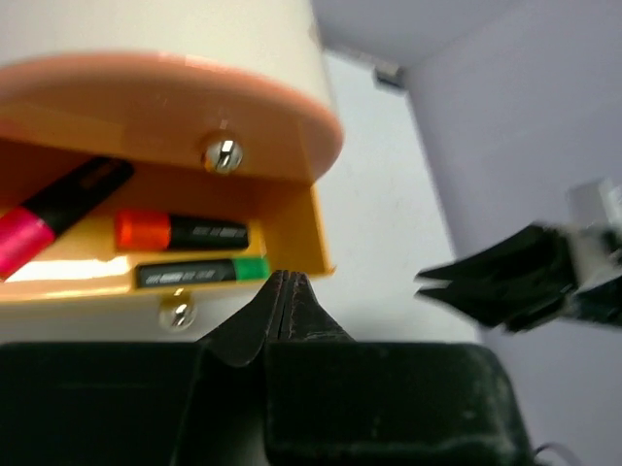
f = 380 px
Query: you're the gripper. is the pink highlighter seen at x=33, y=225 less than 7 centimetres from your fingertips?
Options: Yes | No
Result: No
